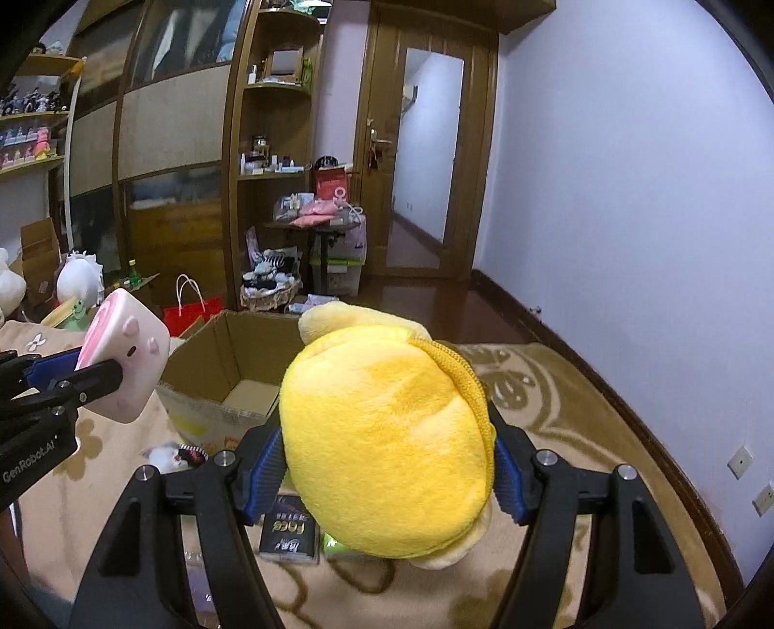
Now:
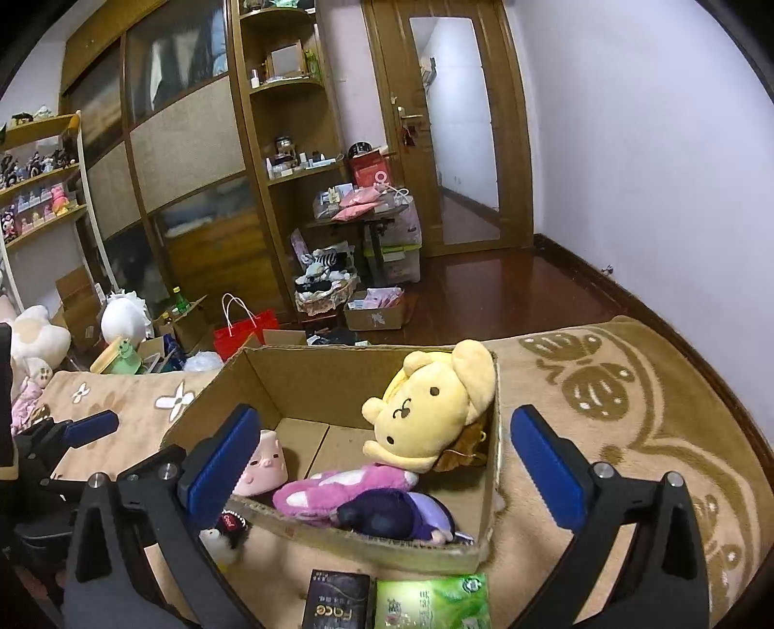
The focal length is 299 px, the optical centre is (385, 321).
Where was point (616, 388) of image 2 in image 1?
[518, 389]
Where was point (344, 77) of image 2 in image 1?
[330, 91]
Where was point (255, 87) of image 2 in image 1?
[251, 83]
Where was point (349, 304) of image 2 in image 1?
[290, 306]
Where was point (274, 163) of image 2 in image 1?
[247, 160]
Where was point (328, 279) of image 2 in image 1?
[273, 280]
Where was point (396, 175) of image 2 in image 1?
[354, 193]
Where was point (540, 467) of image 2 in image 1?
on the gripper
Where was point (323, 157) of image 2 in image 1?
[292, 164]
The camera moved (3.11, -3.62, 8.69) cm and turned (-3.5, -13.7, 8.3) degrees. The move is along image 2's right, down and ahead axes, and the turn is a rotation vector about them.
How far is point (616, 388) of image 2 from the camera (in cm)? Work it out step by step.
Match in image 1: (518, 389)
Lens distortion: too large to triangulate
Estimated depth ≈ 26.2 cm
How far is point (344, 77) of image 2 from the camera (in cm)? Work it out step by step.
Match in image 1: (330, 91)
Lens distortion: too large to triangulate
Estimated depth ≈ 129.6 cm
